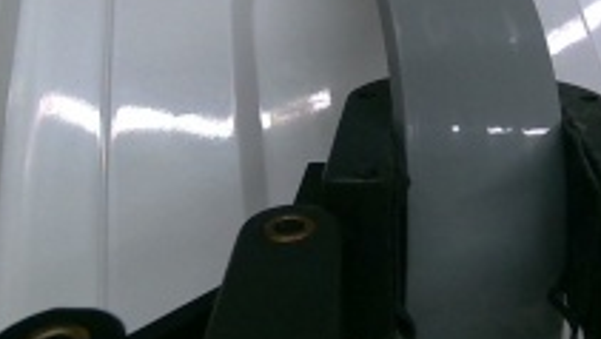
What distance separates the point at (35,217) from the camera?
about 159 millimetres
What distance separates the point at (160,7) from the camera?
about 178 millimetres
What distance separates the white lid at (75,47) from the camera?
about 176 millimetres
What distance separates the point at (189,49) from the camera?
about 174 millimetres
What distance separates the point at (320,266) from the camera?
about 67 millimetres
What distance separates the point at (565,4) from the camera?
about 169 millimetres
